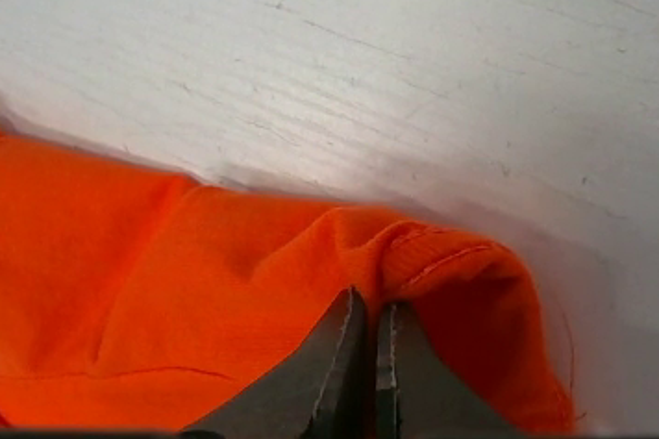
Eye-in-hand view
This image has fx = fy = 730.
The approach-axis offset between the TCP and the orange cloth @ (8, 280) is 5 cm.
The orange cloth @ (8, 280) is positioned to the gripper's left.
